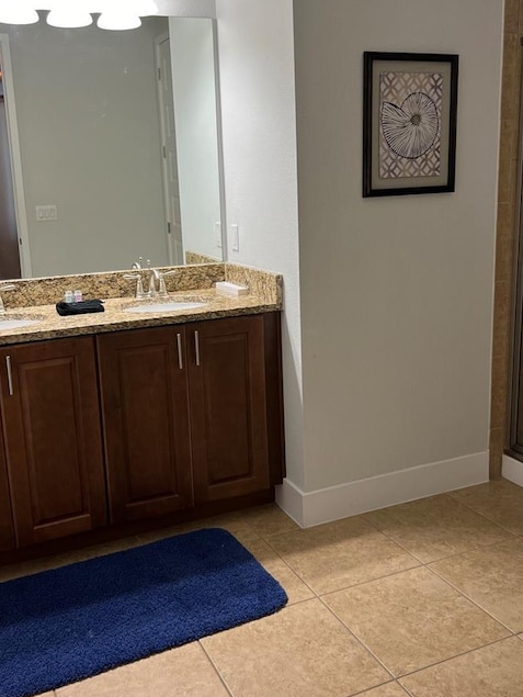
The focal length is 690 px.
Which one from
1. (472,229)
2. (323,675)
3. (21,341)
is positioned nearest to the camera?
(323,675)

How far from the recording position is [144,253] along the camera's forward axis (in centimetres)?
304

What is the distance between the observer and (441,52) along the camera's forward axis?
261cm

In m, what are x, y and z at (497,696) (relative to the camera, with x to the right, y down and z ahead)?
(0.62, 0.92, 1.88)

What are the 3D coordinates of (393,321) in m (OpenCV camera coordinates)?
(0.53, -0.11, 2.77)

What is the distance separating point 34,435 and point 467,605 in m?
1.56

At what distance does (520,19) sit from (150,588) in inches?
102

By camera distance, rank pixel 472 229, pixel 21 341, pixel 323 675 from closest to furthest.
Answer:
pixel 323 675, pixel 21 341, pixel 472 229

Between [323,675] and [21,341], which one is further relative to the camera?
[21,341]

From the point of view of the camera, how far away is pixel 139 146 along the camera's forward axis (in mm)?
2978

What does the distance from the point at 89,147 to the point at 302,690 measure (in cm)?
220

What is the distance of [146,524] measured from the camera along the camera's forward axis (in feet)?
8.93

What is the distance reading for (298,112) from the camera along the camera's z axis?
2.42m

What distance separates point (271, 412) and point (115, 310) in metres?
0.75

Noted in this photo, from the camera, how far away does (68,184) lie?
2.87 m

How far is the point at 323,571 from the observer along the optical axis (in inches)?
97.7

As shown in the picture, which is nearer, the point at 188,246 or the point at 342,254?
the point at 342,254

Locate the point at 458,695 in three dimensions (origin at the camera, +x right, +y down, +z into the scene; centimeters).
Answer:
(52, 92, 189)

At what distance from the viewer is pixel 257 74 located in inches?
105

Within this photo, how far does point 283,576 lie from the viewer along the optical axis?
8.04ft

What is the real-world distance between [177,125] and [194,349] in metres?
1.08

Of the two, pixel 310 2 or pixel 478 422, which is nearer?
pixel 310 2

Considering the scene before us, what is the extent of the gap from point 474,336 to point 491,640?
128 cm
